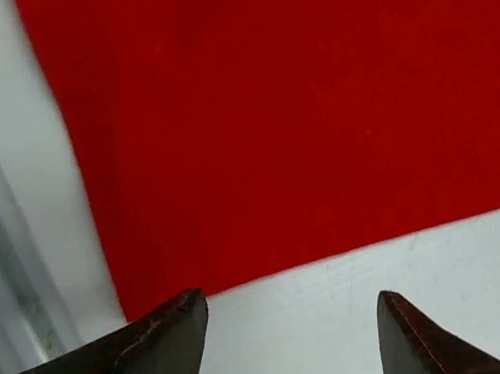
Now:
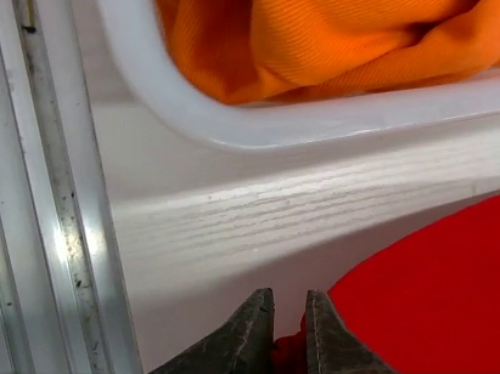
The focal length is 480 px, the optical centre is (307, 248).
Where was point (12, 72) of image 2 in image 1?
out of view
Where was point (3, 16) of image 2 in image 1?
out of view
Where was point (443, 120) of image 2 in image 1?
out of view
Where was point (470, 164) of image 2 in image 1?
out of view
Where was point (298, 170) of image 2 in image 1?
out of view
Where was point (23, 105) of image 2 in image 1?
out of view
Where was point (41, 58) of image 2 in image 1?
out of view
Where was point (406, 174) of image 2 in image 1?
out of view
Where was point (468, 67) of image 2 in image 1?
out of view
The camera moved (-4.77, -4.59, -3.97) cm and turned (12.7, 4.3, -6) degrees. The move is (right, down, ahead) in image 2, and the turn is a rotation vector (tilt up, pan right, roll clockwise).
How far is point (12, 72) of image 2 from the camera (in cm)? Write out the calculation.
In image 1: out of view, so can't triangulate
Depth: about 21.8 cm
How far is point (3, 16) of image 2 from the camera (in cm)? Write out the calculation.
In image 1: out of view, so can't triangulate
Depth: about 21.4 cm
